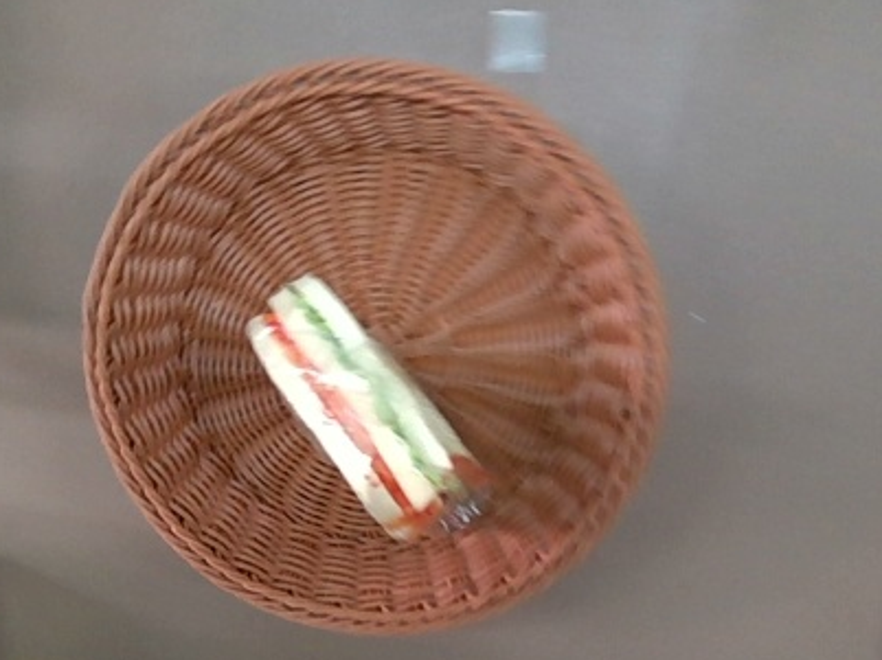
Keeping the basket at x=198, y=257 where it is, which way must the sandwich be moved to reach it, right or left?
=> Left.
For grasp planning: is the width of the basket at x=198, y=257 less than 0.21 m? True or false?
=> False.
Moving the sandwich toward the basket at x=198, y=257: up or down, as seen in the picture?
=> Up.
